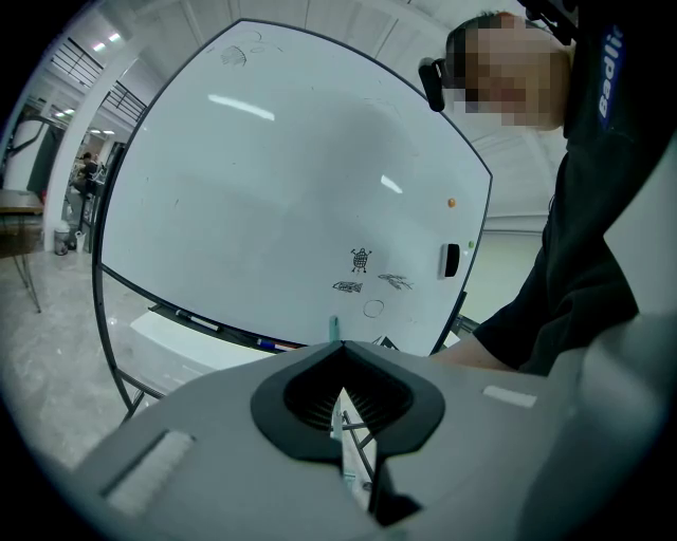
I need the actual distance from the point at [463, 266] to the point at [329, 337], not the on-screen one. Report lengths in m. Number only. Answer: 0.553
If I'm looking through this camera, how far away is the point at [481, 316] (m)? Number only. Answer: 2.047
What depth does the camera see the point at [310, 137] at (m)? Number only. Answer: 0.297
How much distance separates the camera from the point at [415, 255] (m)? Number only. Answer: 0.435
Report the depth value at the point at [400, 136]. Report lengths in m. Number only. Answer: 0.356
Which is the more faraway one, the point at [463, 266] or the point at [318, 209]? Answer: point at [463, 266]
